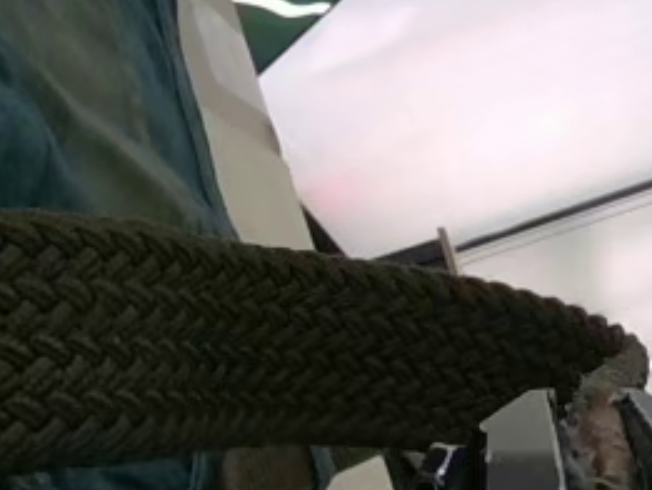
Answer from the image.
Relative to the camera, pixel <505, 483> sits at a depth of 7 cm.
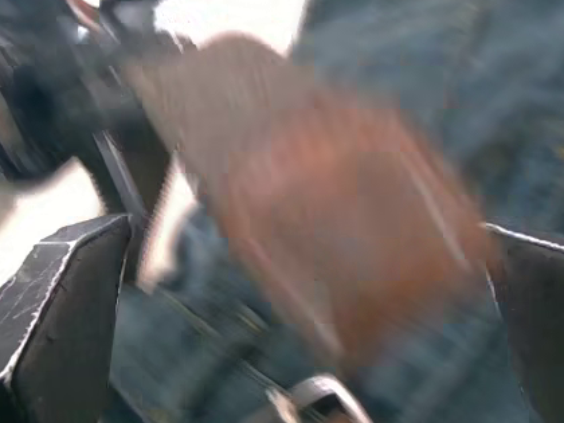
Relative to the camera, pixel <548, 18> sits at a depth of 23 cm.
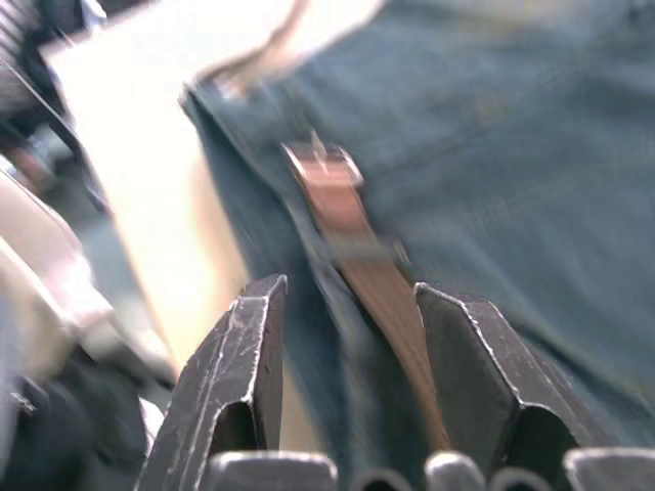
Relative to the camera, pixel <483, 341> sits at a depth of 7 cm.
